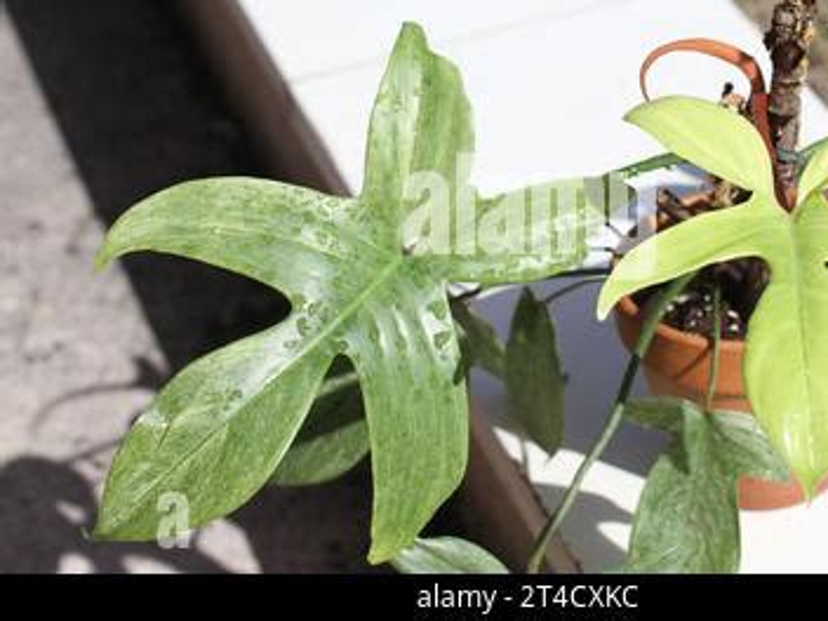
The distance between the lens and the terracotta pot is 1.240 m.
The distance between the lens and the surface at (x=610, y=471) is 1.356 m.
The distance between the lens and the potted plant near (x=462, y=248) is 1.149 m.
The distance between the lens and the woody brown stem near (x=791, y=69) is 1.137 m.
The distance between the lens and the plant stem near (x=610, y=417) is 1.220 m.
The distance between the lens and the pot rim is 1.224 m.
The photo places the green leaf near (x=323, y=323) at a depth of 1.120 m.
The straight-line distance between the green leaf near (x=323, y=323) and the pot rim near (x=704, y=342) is 0.218 m.
